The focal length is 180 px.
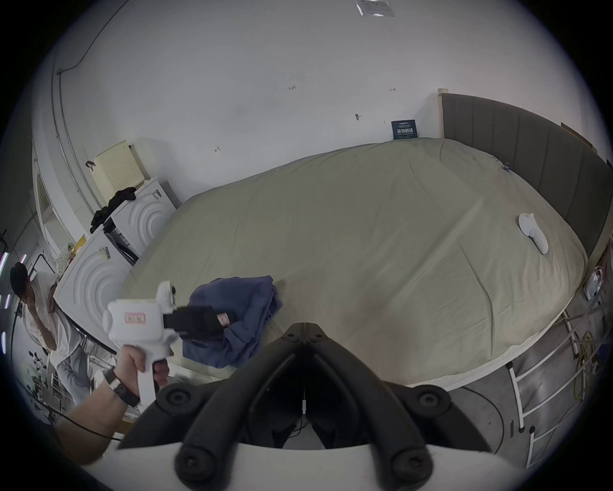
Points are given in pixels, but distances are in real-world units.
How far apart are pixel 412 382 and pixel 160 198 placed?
1.746 metres

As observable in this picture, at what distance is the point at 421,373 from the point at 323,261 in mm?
289

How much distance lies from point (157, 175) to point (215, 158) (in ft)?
2.303

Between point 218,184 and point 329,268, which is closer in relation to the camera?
point 329,268

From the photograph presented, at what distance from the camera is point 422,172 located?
0.540 meters

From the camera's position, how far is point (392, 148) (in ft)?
2.609

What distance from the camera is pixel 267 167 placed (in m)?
1.186

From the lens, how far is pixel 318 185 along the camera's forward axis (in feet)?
2.200

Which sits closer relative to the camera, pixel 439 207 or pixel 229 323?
pixel 229 323

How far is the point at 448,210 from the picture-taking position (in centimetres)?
38.2

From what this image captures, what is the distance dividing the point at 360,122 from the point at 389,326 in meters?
1.151

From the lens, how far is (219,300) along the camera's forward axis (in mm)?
306

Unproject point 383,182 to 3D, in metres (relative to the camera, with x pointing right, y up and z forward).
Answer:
(0.262, 0.217, 0.561)

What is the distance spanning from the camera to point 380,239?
39.1 centimetres

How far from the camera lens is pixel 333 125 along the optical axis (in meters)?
0.969

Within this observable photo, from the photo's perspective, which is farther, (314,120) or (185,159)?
(185,159)

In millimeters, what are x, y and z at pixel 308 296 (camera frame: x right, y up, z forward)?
(4, -98, 342)

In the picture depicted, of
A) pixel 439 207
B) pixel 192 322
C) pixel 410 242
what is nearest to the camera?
pixel 192 322

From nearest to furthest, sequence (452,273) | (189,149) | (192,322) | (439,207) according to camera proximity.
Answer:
1. (192,322)
2. (452,273)
3. (439,207)
4. (189,149)

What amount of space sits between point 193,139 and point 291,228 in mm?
1197

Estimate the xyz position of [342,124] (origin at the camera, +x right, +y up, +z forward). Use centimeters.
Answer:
(22.6, 75.7, 96.0)

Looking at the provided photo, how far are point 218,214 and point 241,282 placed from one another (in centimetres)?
58.9

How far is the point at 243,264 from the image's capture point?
1.519 ft
